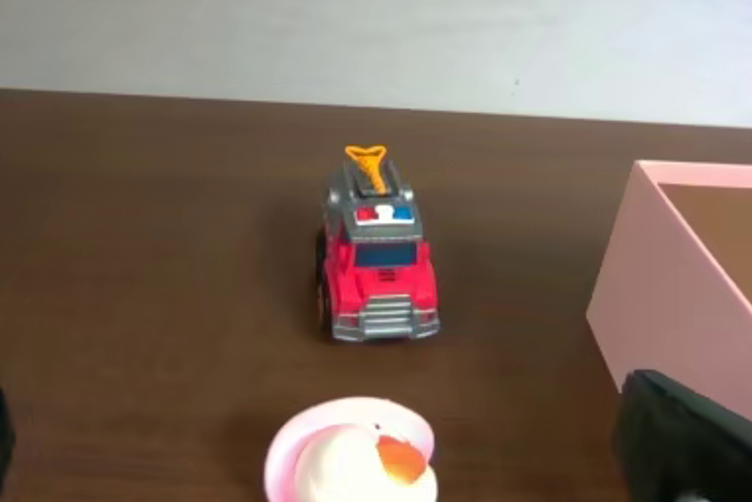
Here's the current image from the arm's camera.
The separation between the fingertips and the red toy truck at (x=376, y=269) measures 24.3cm.
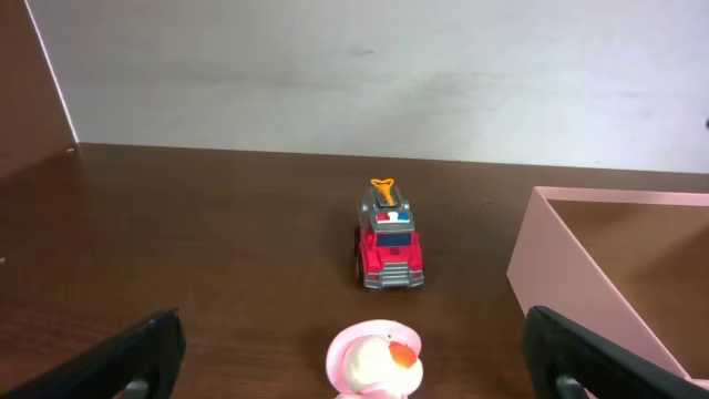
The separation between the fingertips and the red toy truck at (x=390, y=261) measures 24.2cm.
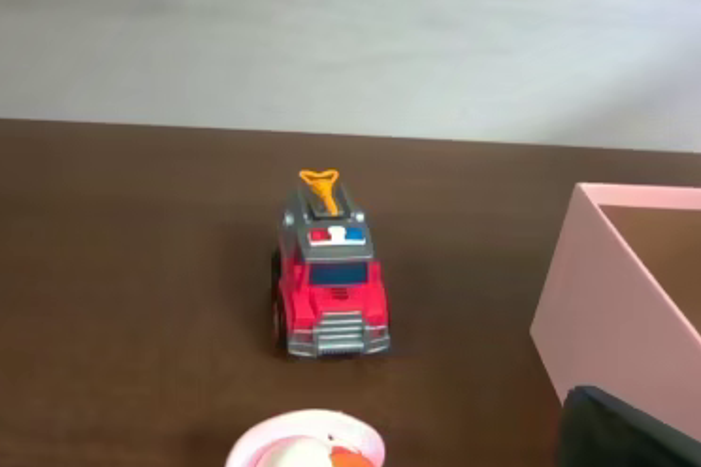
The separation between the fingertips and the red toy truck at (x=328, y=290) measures 24.3cm.
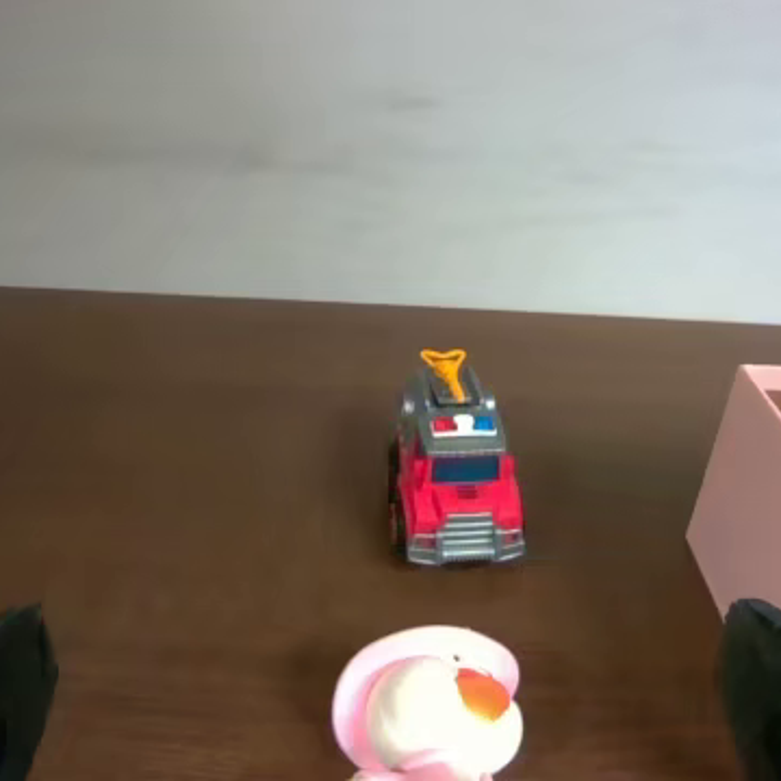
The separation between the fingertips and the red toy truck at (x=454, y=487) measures 24.2cm.
